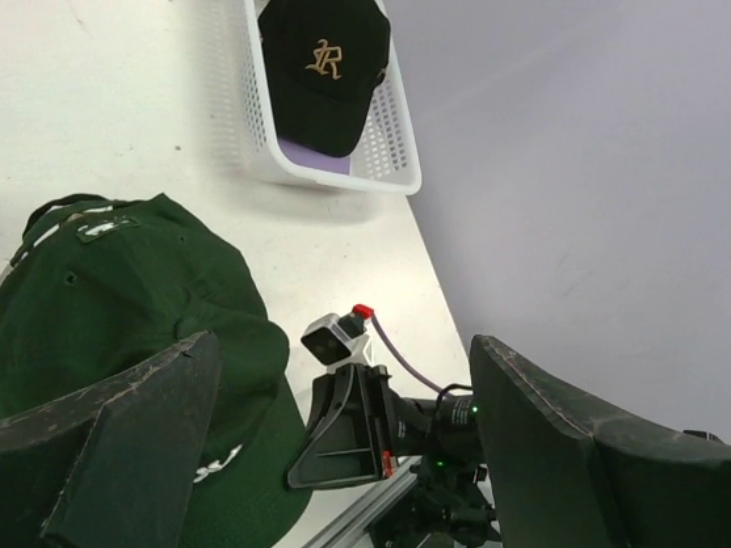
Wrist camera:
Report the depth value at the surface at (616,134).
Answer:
0.714m
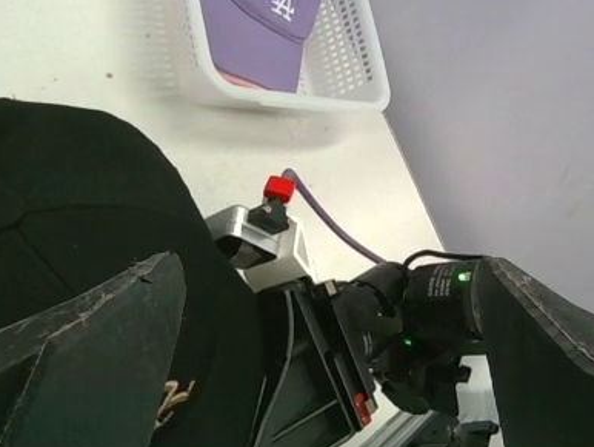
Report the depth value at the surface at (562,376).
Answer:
0.087m
